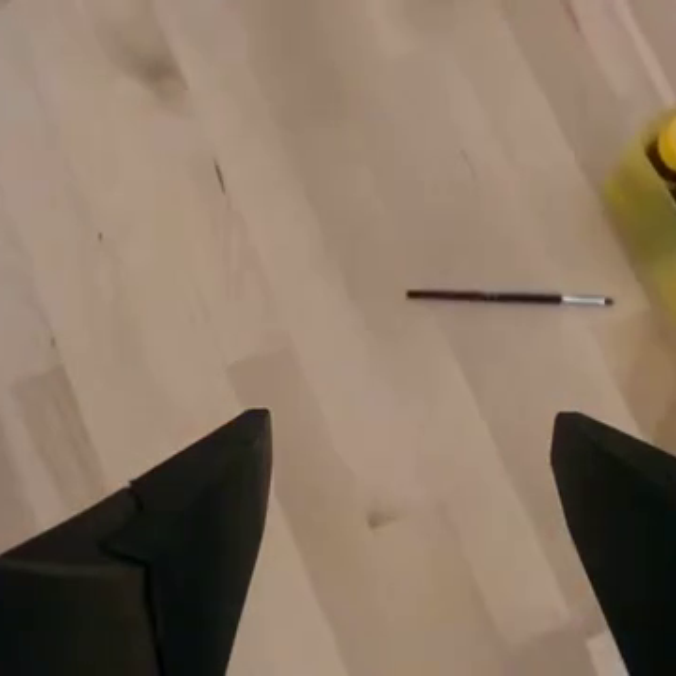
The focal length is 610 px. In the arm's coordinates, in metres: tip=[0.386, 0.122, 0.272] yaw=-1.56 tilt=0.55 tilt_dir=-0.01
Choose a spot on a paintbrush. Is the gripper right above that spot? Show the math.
Paintbrush: at (509, 297)
Spot straight below the gripper: (372, 446)
Error right in the image ≈ 0.092 m
Error up in the image ≈ 0.099 m
Image right, in the arm's axes = (cos(yaw), sin(yaw)) = (cos(-1.56), sin(-1.56)) = (0.011, -1.000)
Image up, in the arm's axes = (-sin(yaw), cos(yaw)) = (1.000, 0.011)
Move = error right × image right + error up × image up = 0.092 × (0.011, -1.000) + 0.099 × (1.000, 0.011) = (0.100, -0.091) m
Goal = tip + move = (0.386, 0.122) + (0.100, -0.091) = (0.486, 0.031) m
Length of the move = √(0.100² + (-0.091)²) = 0.135 m
Lined up (within 0.02 m)? 0.135 ≥ 0.02, so no
